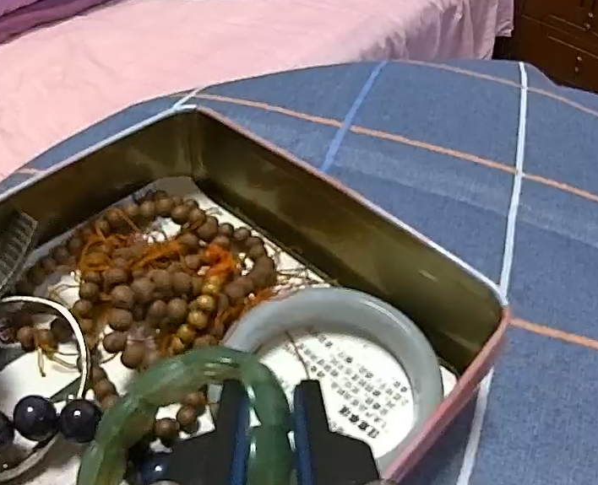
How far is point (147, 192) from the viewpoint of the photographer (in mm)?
211

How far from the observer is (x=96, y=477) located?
11.0cm

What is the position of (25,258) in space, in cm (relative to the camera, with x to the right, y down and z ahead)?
(-10.0, 0.5, 17.1)

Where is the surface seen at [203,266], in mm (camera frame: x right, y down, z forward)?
(-34, 9, 181)

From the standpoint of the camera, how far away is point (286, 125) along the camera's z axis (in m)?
0.264

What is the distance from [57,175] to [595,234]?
232 millimetres

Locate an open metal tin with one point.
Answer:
(345,186)

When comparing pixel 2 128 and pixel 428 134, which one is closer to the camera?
pixel 428 134

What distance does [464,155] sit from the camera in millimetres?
251

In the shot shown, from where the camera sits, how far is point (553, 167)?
0.248 m

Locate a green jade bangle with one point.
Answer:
(176, 405)

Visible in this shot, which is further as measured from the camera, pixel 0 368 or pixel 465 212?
pixel 465 212

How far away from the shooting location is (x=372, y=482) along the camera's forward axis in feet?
0.264

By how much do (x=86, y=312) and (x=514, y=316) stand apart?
15.9 centimetres

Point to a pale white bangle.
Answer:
(345,356)

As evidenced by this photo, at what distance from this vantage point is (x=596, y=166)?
25.1cm

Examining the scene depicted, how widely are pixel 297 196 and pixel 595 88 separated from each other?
161.5 cm

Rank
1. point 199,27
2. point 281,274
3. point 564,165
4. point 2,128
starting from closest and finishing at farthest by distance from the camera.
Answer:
point 281,274, point 564,165, point 2,128, point 199,27

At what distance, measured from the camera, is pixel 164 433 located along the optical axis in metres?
0.132

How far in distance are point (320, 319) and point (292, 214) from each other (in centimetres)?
4.3
